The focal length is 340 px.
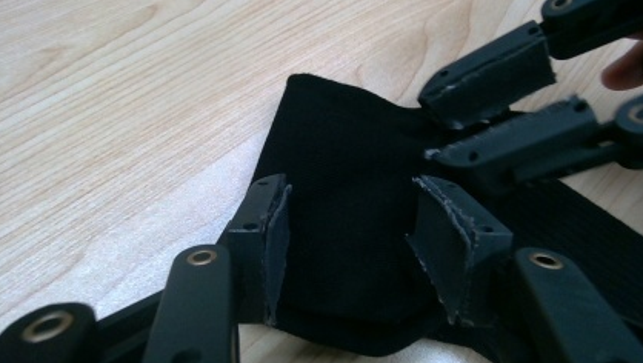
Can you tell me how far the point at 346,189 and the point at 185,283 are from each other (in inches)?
2.49

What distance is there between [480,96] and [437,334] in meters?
0.071

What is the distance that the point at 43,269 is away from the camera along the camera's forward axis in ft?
0.345

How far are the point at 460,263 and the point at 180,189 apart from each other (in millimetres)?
97

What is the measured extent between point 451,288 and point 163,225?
0.094 meters

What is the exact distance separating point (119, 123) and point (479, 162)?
132 millimetres

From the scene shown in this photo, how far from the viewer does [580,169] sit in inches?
3.40

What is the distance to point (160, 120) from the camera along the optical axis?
0.446 ft

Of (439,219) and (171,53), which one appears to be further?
(171,53)

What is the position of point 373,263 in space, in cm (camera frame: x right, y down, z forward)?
(1.5, 2.4, 9.8)

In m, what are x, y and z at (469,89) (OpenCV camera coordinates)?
(0.044, -0.027, 0.099)

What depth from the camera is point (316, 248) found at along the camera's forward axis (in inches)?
3.92

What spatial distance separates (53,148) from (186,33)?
0.078 meters

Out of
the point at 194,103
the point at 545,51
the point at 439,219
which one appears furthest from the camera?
the point at 194,103

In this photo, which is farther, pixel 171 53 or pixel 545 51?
pixel 171 53

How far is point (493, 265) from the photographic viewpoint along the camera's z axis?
6.8cm

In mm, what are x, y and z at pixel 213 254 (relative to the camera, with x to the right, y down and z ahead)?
(-22, 15, 68)

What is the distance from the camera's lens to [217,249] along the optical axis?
0.069 meters

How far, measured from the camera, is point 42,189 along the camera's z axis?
0.117 m

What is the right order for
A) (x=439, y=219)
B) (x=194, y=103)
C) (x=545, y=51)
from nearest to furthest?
(x=439, y=219), (x=545, y=51), (x=194, y=103)

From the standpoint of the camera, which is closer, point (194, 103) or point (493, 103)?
point (493, 103)

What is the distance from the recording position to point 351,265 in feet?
0.321

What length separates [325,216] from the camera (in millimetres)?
105
